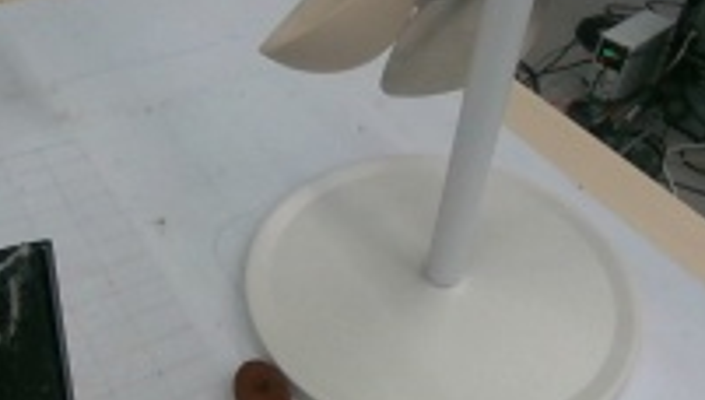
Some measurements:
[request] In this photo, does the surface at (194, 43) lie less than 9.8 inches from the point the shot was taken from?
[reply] no
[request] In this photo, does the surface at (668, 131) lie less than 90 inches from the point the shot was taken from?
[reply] yes
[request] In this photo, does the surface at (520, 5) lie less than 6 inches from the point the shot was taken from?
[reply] no
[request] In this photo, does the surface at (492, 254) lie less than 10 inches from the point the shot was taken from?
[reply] no
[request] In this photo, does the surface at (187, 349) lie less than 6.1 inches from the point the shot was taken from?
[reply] no
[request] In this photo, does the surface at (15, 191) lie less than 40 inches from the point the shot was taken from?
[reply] yes
